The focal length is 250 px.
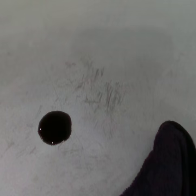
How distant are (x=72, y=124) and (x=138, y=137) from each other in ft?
0.201

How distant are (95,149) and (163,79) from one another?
9.4cm

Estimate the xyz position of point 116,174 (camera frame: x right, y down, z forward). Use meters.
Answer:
(0.016, 0.064, 0.208)

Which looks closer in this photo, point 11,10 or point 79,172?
point 79,172

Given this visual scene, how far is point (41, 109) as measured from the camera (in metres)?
0.236

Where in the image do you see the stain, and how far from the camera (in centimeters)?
(55,128), 22.8 centimeters

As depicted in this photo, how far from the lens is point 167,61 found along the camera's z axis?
24.5cm

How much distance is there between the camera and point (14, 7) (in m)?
0.292

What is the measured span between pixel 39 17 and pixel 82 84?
0.100 m

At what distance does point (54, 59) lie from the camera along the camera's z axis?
0.845 ft

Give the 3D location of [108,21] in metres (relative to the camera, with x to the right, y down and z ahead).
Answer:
(0.011, -0.084, 0.272)

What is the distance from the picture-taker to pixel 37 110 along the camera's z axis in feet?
0.775

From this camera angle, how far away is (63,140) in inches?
8.78

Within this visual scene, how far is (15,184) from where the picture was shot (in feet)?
0.695

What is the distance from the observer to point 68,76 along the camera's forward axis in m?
0.248

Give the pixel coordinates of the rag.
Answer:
[173, 163]

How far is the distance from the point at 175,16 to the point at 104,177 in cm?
18.4
